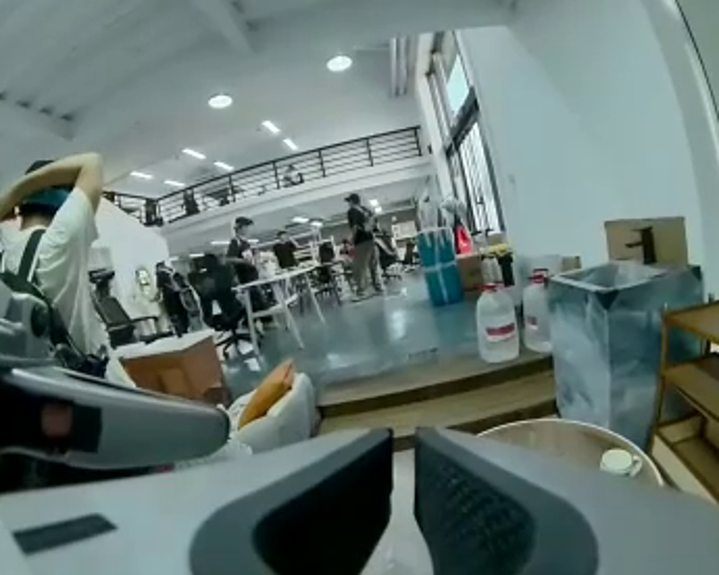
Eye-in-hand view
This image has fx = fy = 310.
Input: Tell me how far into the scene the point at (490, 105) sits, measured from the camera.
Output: 2.68 m
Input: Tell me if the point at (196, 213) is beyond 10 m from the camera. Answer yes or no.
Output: No
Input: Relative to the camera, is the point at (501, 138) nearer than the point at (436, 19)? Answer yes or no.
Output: No
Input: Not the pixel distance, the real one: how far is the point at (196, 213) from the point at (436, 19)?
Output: 6.60 m
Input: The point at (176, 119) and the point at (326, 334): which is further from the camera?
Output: The point at (176, 119)
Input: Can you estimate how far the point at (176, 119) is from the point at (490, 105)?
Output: 6.20 m
